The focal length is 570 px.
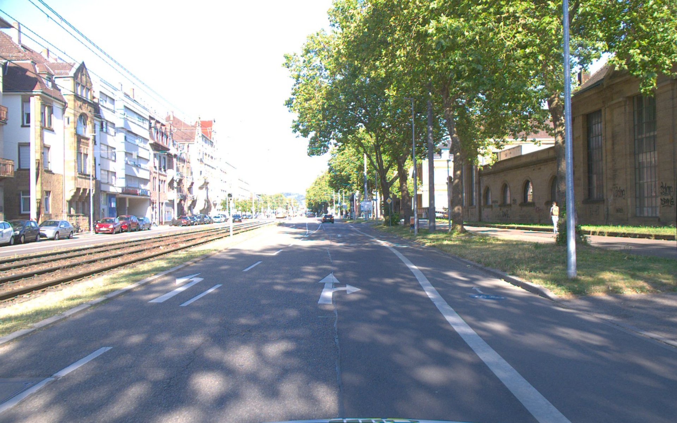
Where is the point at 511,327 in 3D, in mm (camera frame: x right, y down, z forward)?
(2463, 1675, 8365)

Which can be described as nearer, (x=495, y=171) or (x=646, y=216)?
(x=646, y=216)

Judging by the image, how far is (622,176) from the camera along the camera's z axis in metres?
31.5

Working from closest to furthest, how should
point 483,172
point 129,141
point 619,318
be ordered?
point 619,318 → point 483,172 → point 129,141

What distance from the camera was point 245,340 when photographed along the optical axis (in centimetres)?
718

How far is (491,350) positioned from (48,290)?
9920mm

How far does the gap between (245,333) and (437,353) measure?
258 cm

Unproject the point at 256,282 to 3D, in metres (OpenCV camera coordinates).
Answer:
(-2.09, 1.69, 13.56)

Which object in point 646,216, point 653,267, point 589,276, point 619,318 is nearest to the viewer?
point 619,318

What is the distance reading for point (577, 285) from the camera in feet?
38.7

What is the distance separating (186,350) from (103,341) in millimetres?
1213

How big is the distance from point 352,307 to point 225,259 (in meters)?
11.2

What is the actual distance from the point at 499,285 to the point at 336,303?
203 inches

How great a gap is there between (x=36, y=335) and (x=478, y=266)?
12939 mm

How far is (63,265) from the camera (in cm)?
1965

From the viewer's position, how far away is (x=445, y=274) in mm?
15923

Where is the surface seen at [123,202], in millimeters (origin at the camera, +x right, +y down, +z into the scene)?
(-29994, -750, 77565)

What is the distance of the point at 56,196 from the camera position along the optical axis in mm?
52482

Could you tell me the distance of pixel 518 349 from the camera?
6.93m

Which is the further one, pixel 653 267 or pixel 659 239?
pixel 659 239

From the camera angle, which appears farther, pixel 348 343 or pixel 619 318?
pixel 619 318

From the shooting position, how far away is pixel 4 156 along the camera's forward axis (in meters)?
43.2

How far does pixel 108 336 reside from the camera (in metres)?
7.52
